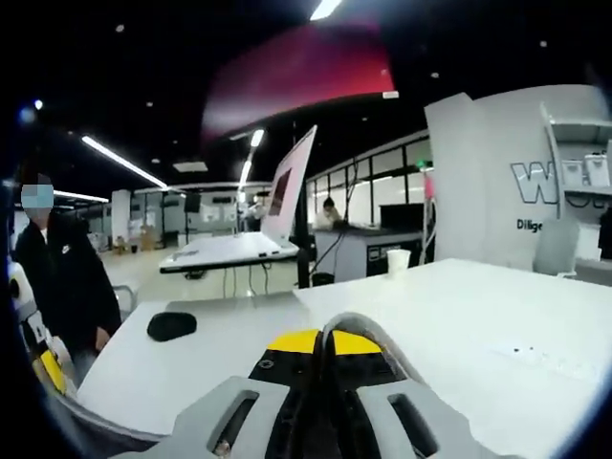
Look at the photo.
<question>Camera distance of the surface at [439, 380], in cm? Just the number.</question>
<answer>10.7</answer>
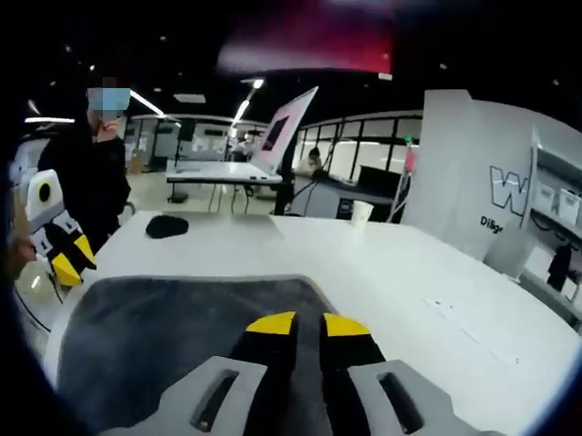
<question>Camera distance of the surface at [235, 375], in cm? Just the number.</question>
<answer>5.1</answer>
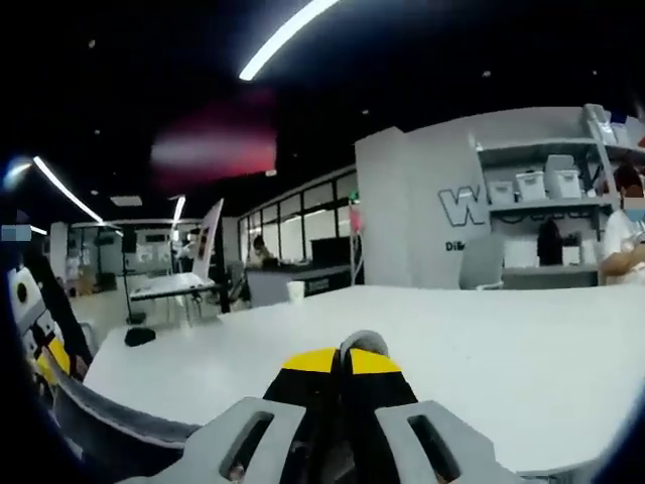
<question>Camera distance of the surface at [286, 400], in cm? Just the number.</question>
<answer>6.0</answer>
